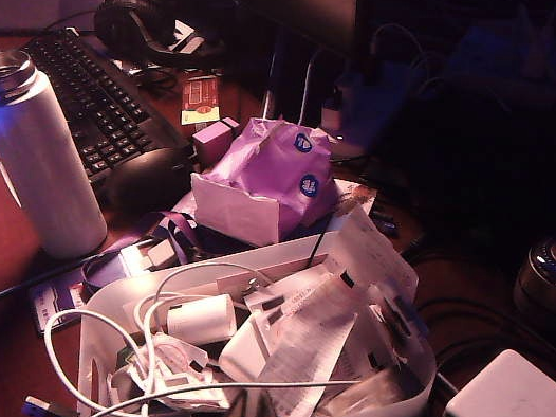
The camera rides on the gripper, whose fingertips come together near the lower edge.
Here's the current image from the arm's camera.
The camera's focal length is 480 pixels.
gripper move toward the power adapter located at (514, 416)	Right by 15.6 centimeters, down by 21.6 centimeters, forward by 15.3 centimeters
